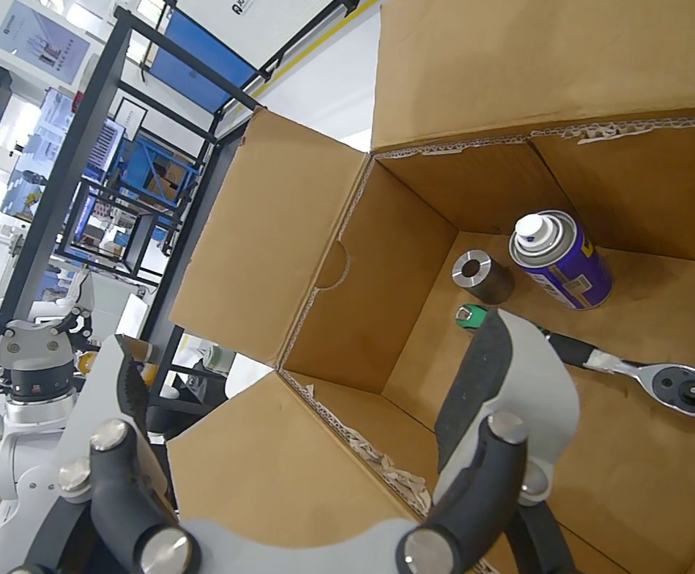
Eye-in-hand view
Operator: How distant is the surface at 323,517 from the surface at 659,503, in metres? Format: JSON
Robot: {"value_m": 0.227}
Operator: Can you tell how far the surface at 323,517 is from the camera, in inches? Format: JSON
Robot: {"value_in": 7.8}
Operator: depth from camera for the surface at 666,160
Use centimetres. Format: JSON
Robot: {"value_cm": 19.2}
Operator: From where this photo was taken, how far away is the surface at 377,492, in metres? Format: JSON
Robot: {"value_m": 0.203}
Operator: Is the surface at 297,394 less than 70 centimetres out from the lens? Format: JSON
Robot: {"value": true}
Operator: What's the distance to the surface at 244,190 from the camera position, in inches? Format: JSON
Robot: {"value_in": 13.6}
